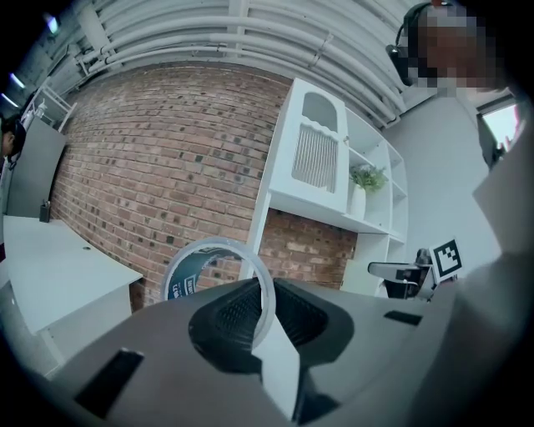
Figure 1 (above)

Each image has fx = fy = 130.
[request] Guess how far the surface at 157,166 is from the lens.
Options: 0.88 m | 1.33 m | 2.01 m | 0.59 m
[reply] 0.59 m
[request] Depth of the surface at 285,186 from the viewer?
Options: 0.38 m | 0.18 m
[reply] 0.38 m
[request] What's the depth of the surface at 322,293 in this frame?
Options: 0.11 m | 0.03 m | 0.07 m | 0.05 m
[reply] 0.07 m
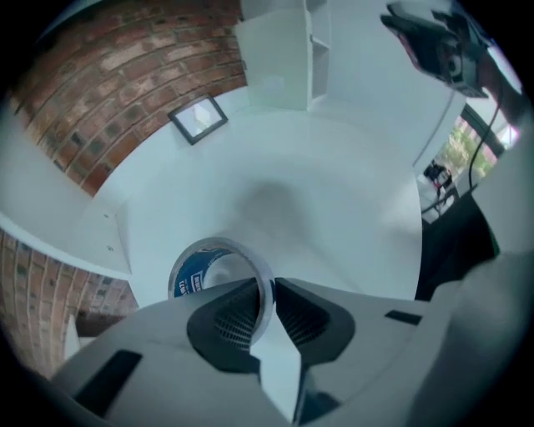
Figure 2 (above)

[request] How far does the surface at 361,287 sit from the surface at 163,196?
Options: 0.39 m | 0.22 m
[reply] 0.39 m
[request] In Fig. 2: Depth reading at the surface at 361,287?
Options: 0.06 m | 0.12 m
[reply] 0.12 m
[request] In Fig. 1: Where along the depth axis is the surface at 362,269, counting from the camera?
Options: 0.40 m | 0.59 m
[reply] 0.59 m
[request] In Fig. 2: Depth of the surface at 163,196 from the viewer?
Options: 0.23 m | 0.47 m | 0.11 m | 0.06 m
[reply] 0.23 m
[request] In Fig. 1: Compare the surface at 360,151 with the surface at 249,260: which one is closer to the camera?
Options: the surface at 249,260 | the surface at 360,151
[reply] the surface at 249,260
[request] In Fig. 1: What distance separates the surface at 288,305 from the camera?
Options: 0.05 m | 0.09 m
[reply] 0.09 m
